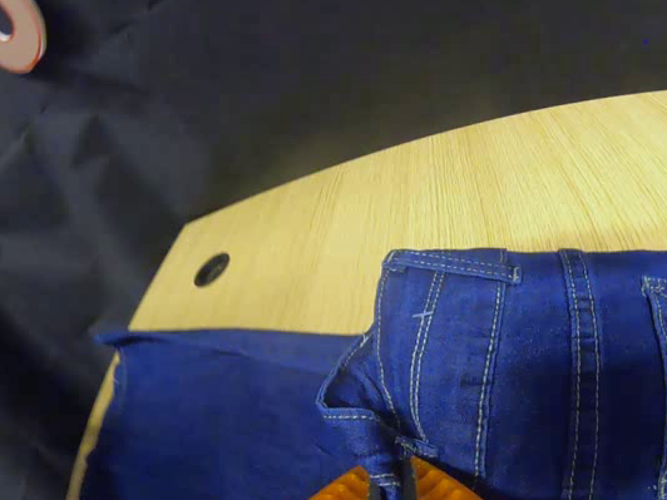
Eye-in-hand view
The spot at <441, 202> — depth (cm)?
Depth: 33.8 cm.
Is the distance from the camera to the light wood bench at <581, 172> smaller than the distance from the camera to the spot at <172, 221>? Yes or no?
Yes.
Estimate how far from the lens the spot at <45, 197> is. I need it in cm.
Approximately 50.5 cm.
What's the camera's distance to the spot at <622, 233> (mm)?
I'd estimate 223 mm.
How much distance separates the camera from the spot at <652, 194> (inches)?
I'd estimate 9.1 in.
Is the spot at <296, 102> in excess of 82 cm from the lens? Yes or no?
No.
